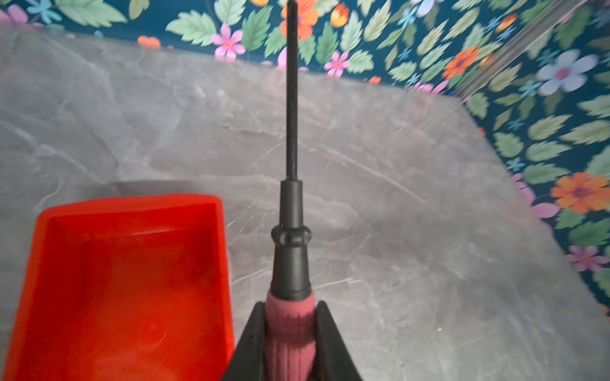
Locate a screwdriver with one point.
(292, 264)
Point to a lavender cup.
I can't see the lavender cup here.
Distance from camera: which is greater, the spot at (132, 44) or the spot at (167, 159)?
The spot at (132, 44).
